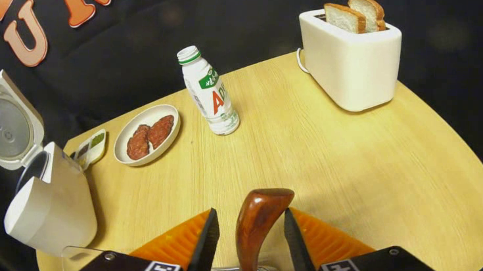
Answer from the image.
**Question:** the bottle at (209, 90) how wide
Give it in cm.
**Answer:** 5.9 cm

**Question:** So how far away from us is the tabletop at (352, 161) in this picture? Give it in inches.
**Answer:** 11.1 in

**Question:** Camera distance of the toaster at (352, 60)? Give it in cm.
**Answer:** 27.2 cm

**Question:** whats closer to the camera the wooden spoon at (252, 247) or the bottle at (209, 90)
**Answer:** the wooden spoon

